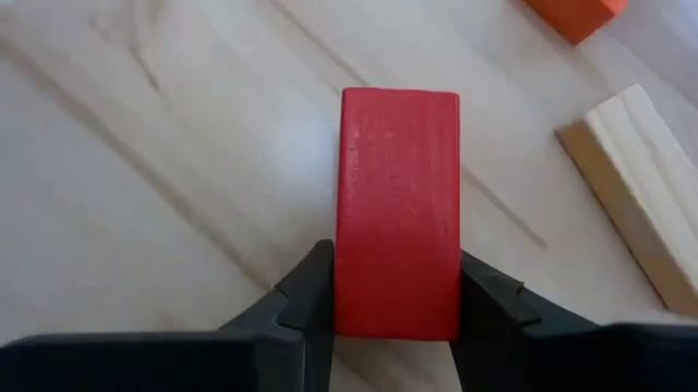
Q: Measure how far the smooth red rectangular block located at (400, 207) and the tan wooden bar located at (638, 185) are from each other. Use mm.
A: 81
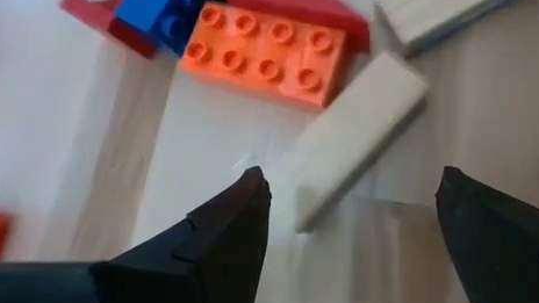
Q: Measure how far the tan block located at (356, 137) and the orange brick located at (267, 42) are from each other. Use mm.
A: 52
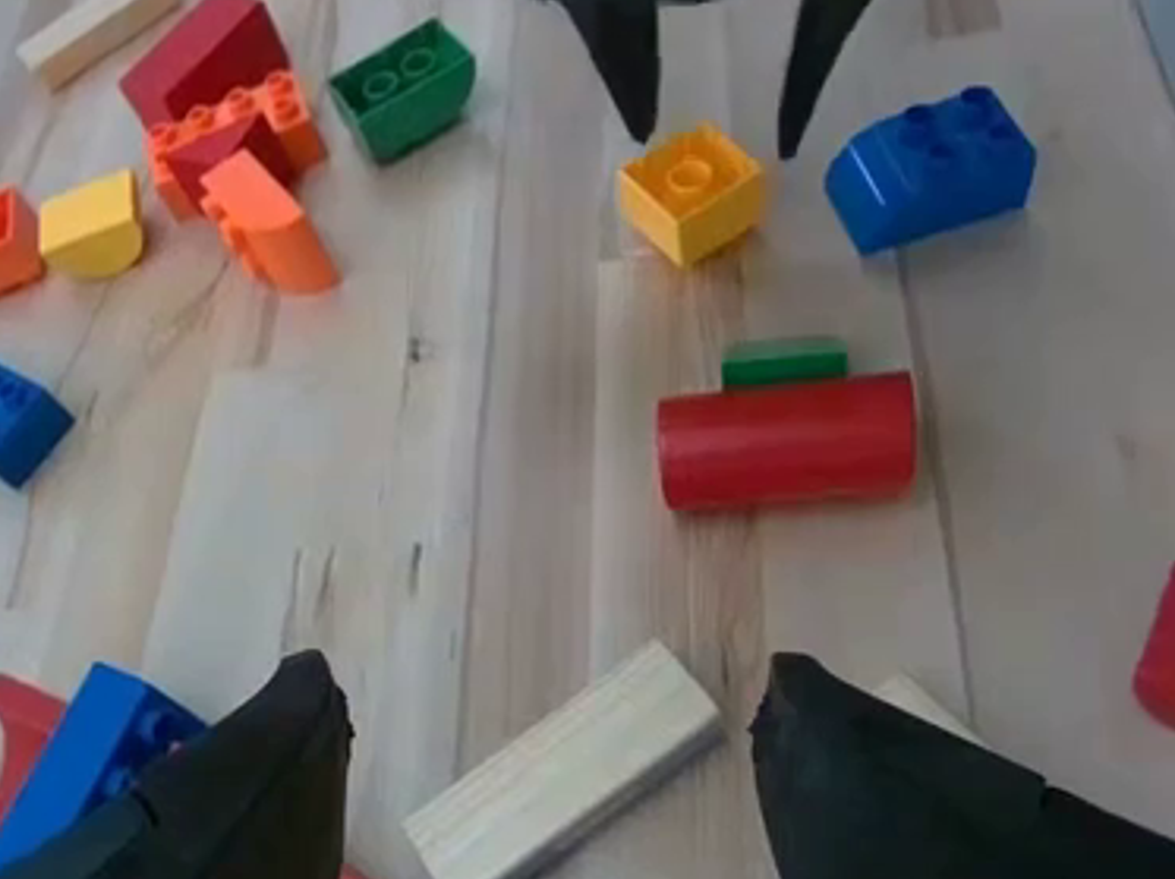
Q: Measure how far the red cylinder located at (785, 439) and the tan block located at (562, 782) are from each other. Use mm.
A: 100
